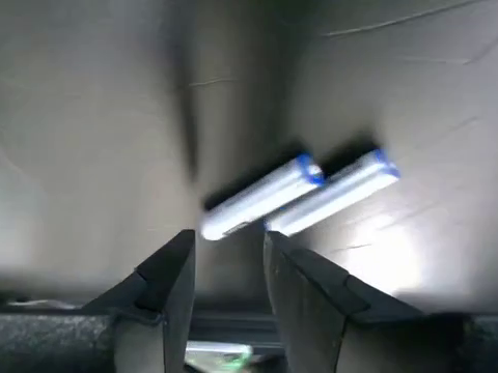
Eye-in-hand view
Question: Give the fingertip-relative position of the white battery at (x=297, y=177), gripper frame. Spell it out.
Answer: Right one inch, up one inch, forward zero inches

